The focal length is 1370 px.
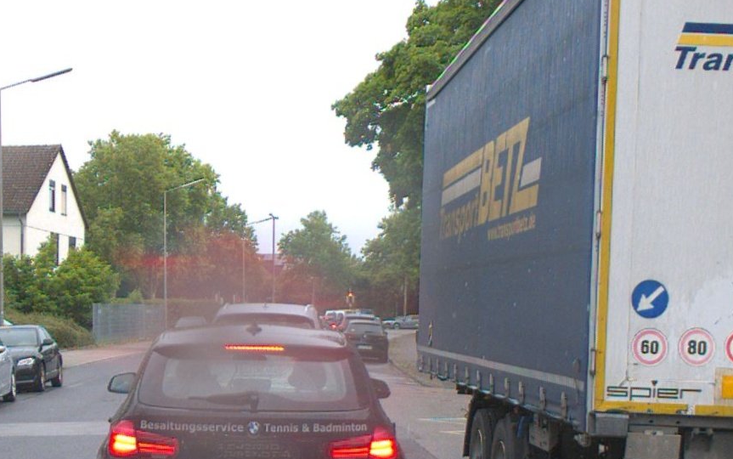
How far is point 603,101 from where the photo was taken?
752 centimetres

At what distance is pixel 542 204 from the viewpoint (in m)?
9.13

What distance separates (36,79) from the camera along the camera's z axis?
143 ft

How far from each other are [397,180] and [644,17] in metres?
34.9

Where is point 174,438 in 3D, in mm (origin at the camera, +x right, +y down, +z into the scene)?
(-981, 1014, 6927)

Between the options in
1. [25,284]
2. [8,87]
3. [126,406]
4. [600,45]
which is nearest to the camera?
[126,406]

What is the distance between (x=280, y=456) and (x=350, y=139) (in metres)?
34.8

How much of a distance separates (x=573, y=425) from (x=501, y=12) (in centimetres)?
325

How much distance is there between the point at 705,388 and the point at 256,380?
2.40m

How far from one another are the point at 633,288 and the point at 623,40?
4.11ft

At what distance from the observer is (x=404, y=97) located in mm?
37966

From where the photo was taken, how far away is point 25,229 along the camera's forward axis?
6803 centimetres

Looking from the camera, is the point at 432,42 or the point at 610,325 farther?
the point at 432,42

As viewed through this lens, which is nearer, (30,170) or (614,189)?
(614,189)

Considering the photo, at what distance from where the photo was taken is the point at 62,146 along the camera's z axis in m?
74.4

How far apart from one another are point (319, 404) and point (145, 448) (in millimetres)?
924

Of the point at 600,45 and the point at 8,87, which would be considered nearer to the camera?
the point at 600,45

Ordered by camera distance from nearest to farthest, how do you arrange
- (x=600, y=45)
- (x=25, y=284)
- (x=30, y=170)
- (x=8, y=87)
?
(x=600, y=45) < (x=8, y=87) < (x=25, y=284) < (x=30, y=170)

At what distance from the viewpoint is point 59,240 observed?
245 feet

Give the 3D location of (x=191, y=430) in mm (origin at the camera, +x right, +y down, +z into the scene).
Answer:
(-892, 979, 6926)

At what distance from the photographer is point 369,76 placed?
4199 centimetres

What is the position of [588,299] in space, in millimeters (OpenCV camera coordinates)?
(1171, 358, 7461)

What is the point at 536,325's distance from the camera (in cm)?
907
